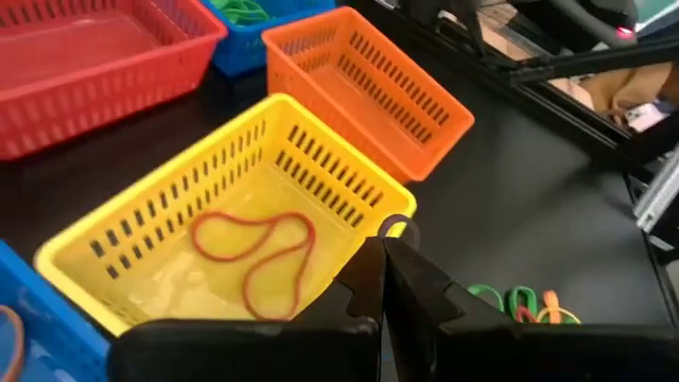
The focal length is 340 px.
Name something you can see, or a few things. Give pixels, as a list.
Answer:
- red band [312,236]

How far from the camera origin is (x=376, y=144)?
0.227 meters

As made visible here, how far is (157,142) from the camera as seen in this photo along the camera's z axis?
0.230 m

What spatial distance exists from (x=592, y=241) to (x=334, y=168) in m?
0.317

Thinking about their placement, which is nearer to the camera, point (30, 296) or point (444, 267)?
point (30, 296)

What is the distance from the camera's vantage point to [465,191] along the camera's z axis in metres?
0.326

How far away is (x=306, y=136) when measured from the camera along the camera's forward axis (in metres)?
0.224

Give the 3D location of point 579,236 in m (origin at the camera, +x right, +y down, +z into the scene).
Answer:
(0.255, 0.044, 0.365)

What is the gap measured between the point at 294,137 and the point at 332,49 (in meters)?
0.135

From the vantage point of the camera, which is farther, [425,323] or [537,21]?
[537,21]

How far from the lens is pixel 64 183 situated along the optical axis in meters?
0.194

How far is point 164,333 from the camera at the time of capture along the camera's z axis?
0.034 m

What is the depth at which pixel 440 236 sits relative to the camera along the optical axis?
0.936ft

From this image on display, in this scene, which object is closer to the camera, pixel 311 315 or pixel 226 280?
pixel 311 315

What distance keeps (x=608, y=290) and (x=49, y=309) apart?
1.416 ft

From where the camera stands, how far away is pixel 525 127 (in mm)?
436

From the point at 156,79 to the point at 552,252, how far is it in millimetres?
366

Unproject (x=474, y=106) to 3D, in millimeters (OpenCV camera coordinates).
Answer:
(159, -106, 413)
